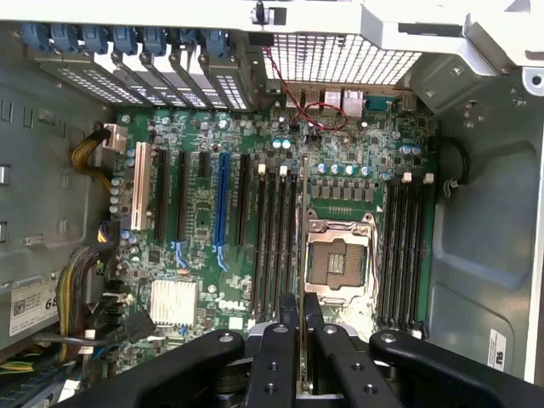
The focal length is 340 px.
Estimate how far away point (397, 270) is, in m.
0.32
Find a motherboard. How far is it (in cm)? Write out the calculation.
Pixel: (239, 208)
Edge pixels: (119, 239), (431, 228)
Apparent span = sqrt((431 - 119)^2 + (239 - 228)^2) = 312 px
True span ≈ 30.8 cm
Depth = focal length * true span / apparent span = 340 * 30.8 / 312 = 33.6 cm
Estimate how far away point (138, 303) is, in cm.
33.9
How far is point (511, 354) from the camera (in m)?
0.20
